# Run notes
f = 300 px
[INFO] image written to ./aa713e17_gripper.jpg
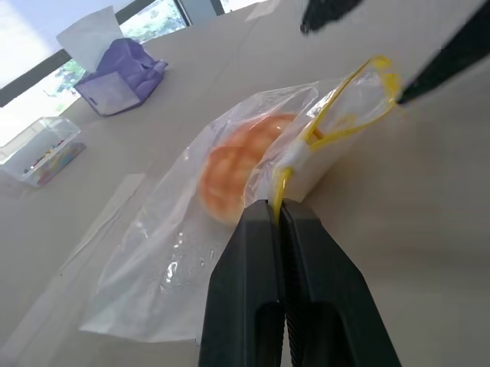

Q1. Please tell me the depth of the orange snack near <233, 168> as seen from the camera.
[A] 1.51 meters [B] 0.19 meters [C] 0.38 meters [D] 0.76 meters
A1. B

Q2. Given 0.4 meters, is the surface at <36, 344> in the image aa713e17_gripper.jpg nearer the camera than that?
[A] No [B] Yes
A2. B

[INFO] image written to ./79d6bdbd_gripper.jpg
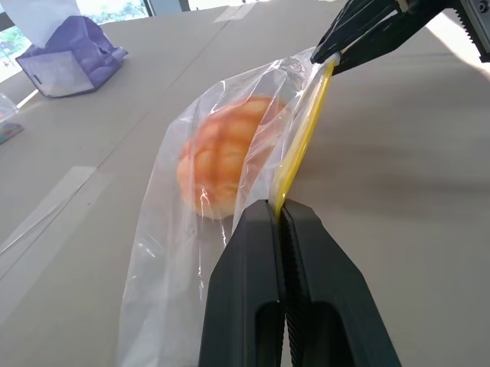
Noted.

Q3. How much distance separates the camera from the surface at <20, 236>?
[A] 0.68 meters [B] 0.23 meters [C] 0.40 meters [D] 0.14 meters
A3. B

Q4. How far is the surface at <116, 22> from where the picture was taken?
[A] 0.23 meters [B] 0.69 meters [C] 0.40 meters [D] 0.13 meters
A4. B

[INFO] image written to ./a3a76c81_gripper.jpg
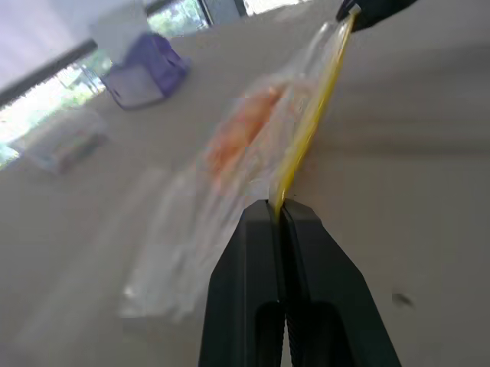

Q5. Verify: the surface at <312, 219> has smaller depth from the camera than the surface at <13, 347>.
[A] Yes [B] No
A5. A

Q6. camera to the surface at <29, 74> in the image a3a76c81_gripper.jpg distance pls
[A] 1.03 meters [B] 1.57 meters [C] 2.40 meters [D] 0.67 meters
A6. D

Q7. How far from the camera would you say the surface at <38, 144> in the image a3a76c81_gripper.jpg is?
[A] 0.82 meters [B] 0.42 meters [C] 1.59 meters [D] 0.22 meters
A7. B

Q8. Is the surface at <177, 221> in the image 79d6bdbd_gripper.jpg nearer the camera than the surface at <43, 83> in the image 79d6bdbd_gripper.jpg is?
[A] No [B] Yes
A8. B

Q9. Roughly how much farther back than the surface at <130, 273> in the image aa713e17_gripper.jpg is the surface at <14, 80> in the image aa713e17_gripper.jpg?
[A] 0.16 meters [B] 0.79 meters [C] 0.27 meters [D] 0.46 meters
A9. D

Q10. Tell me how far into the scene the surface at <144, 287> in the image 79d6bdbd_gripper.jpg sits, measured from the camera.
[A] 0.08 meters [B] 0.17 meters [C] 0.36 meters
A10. B

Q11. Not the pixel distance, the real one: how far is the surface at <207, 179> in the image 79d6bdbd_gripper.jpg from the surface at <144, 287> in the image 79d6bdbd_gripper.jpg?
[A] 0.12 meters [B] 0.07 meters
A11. B

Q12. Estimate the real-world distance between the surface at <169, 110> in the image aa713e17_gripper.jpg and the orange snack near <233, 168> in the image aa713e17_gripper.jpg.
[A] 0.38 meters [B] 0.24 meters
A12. B

